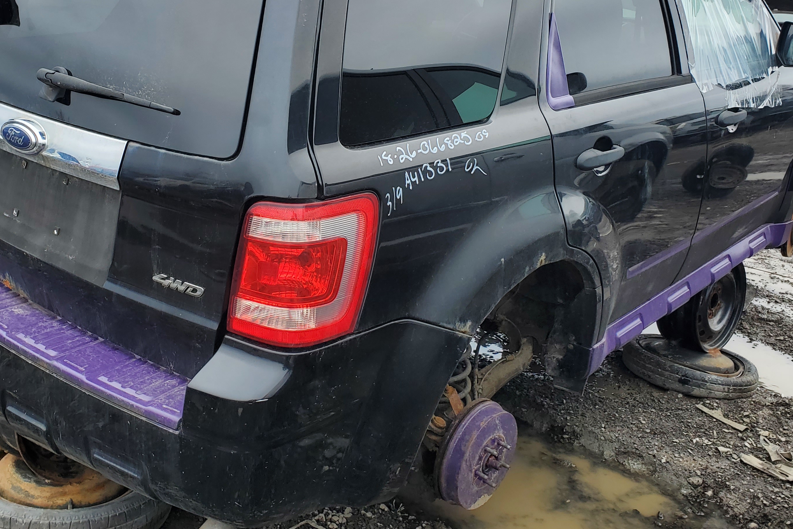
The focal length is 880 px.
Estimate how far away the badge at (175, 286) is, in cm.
168.7
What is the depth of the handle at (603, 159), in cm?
222.5
